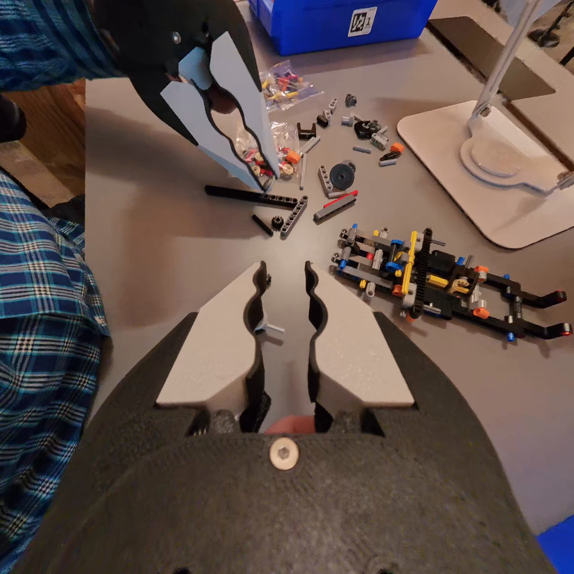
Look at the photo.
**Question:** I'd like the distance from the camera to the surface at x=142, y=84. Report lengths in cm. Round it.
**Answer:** 18cm

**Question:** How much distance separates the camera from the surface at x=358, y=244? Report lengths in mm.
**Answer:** 243mm

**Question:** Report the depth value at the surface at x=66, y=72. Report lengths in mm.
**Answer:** 255mm

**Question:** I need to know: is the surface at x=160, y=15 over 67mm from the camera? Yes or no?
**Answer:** yes

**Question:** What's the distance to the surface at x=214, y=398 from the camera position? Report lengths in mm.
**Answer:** 64mm

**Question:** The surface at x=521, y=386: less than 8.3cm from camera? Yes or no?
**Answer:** no

